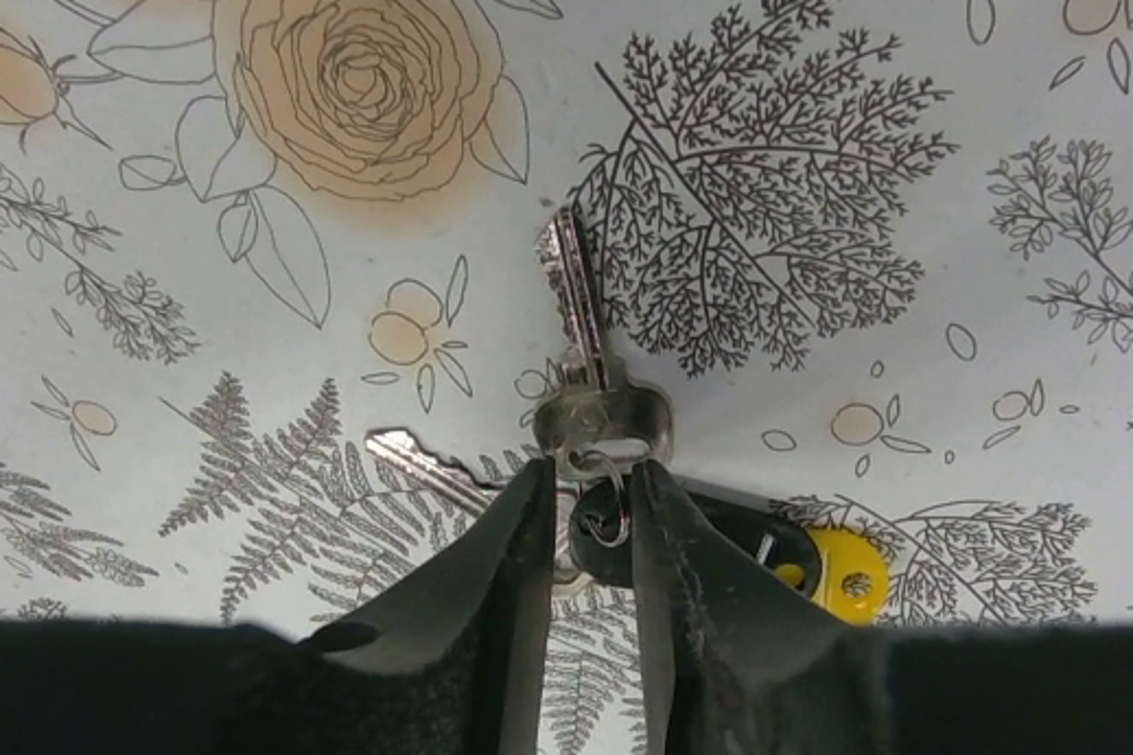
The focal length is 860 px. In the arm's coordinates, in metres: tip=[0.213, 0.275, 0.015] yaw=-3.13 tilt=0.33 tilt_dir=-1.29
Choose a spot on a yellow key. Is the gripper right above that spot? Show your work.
Yellow key: at (849, 591)
Where the gripper would land: (596, 462)
Gap right in the picture ≈ 0.050 m
Gap up in the picture ≈ -0.034 m
Picture right, in the arm's axes = (cos(yaw), sin(yaw)) = (cos(-3.13), sin(-3.13)) = (-1.000, -0.012)
Picture up, in the arm's axes = (-sin(yaw), cos(yaw)) = (0.012, -1.000)
Move = gap right · picture right + gap up · picture up = 0.050 · (-1.000, -0.012) + (-0.034) · (0.012, -1.000) = (-0.050, 0.033) m
Goal = tip + move = (0.213, 0.275) + (-0.050, 0.033) = (0.163, 0.308) m
Distance to move = √((-0.050)² + 0.033²) = 0.060 m
Lined up (within 0.02 m)? 0.060 ≥ 0.02, so no
